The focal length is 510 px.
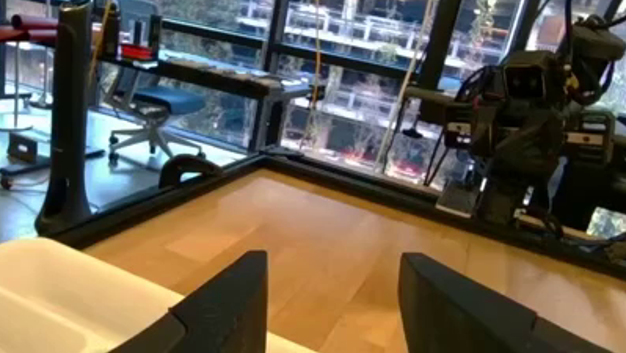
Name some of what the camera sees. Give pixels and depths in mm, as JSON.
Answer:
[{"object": "tray", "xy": [5, 300], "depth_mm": 307}]

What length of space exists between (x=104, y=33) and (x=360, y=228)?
2.025m

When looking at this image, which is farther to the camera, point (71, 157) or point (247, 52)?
point (247, 52)

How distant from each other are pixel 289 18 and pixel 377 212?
9.982ft

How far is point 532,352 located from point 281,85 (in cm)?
220.5

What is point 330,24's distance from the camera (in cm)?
350.1

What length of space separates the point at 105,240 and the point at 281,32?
3228 mm

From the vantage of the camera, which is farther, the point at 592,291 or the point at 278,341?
the point at 592,291

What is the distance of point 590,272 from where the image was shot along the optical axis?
68.8 cm

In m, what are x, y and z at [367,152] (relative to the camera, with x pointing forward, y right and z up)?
(3.573, 0.372, 0.162)

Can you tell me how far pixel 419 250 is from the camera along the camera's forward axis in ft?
2.108

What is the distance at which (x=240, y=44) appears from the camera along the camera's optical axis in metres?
3.589

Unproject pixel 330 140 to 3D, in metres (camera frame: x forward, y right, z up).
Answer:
(3.624, 0.113, 0.254)

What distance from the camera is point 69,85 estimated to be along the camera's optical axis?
6.870ft

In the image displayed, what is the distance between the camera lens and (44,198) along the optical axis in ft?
7.325

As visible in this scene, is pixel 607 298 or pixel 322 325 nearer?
pixel 322 325

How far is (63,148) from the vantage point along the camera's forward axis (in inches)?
85.19

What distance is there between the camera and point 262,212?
0.650 m
